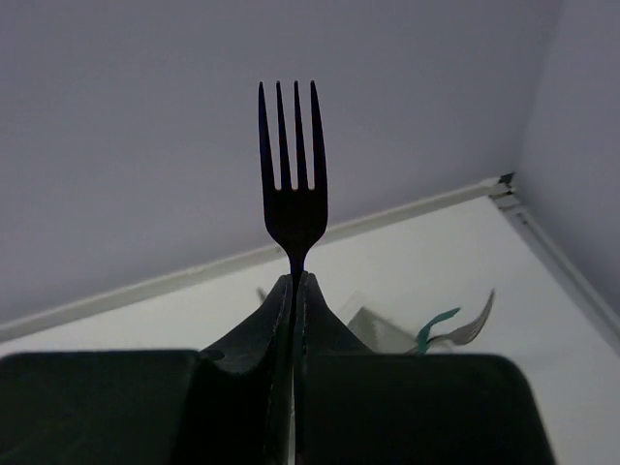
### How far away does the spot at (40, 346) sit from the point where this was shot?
The spot at (40, 346) sits about 58 centimetres away.

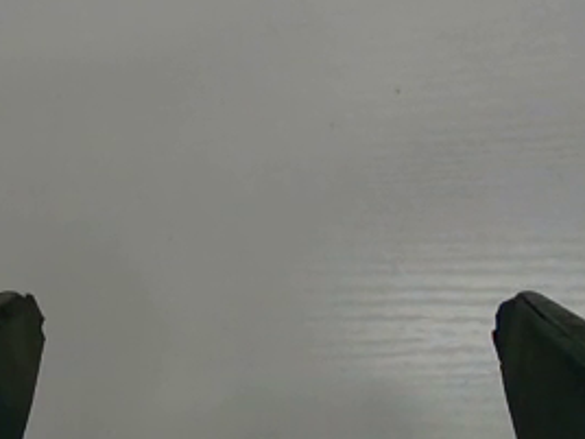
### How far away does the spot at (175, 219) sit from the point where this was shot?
The spot at (175, 219) sits about 30 centimetres away.

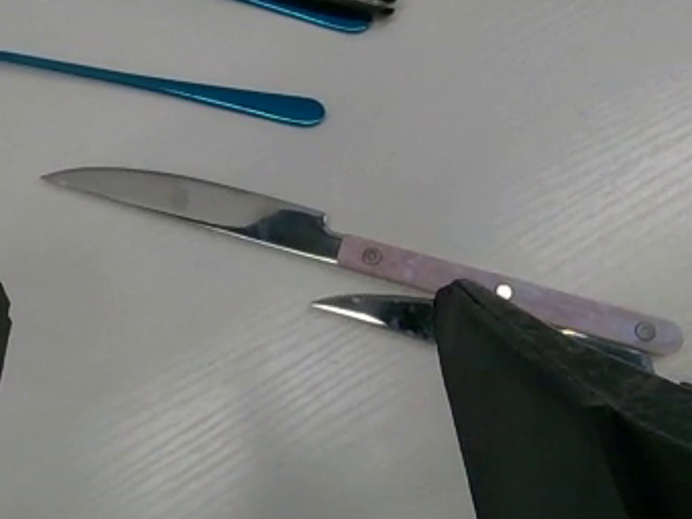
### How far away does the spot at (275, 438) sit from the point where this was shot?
The spot at (275, 438) sits about 28 centimetres away.

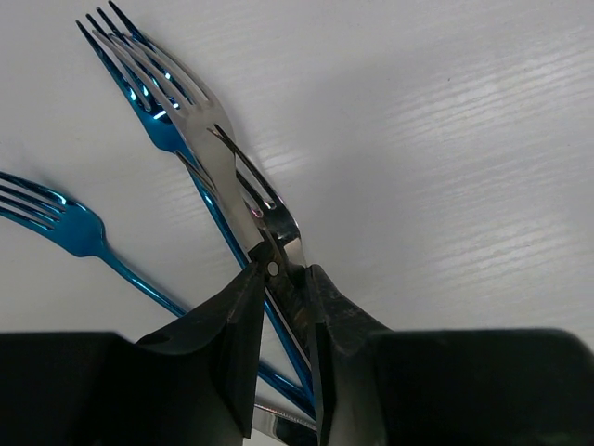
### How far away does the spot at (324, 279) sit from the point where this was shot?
The spot at (324, 279) sits about 12 centimetres away.

